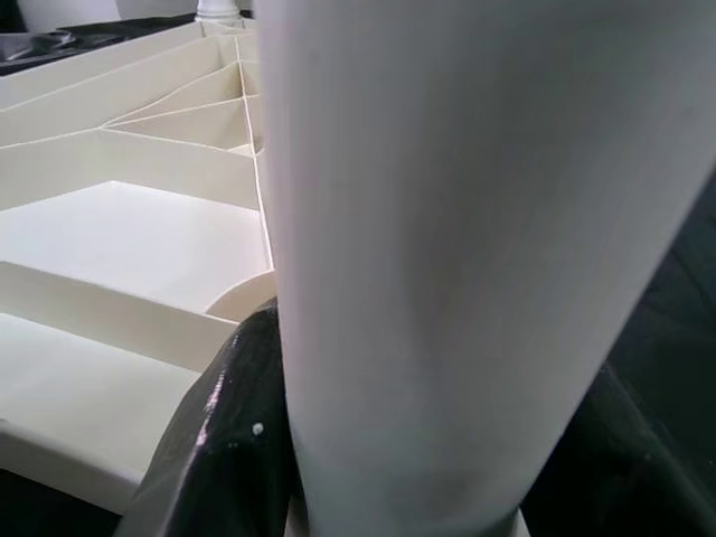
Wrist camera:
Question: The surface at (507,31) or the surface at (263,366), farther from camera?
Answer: The surface at (263,366) sits farther back.

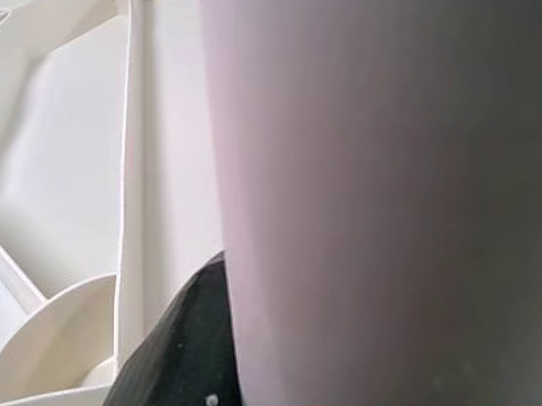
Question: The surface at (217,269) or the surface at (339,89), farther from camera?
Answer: The surface at (217,269) sits farther back.

